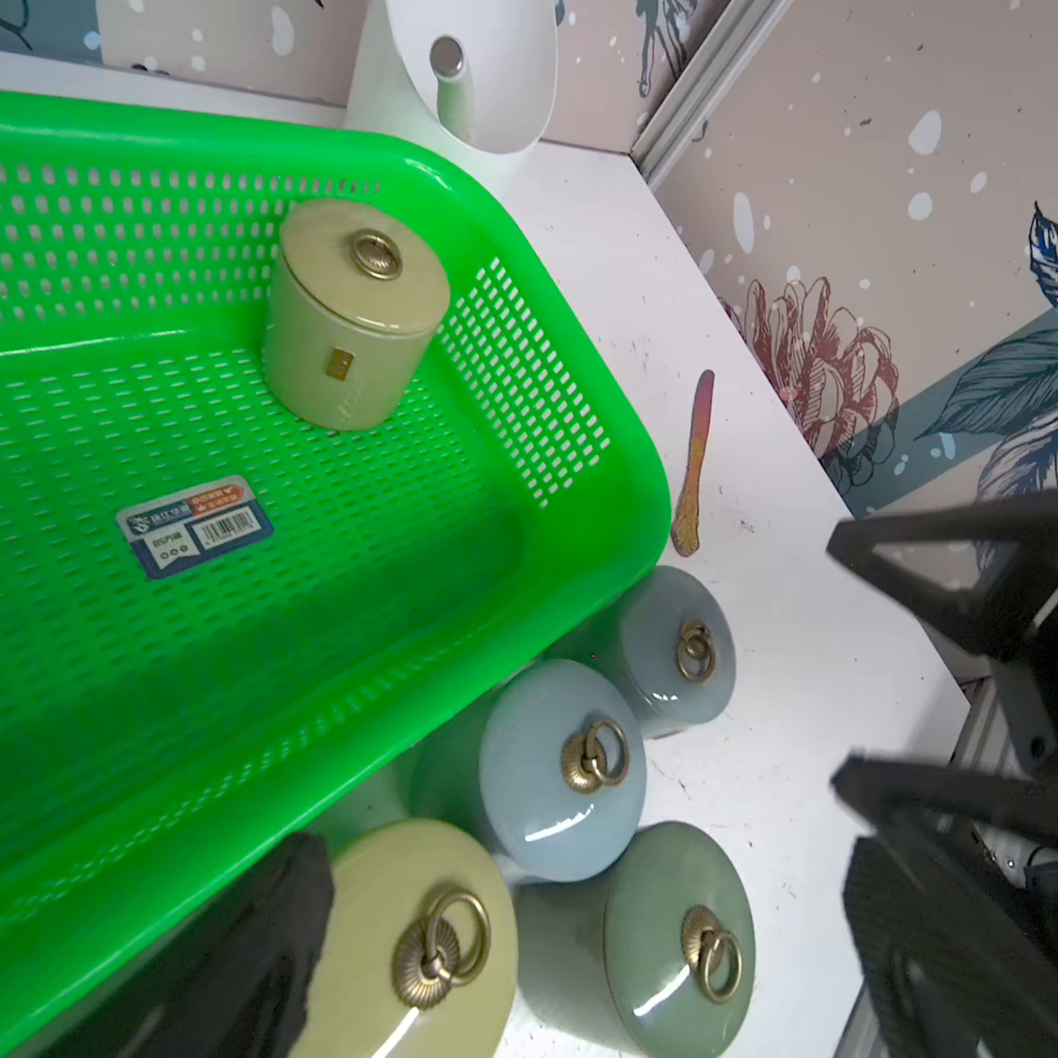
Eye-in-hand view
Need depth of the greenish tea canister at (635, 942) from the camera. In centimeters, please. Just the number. 22.7
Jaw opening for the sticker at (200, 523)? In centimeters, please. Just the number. 3.5
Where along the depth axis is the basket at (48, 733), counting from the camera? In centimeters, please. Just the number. 22.3
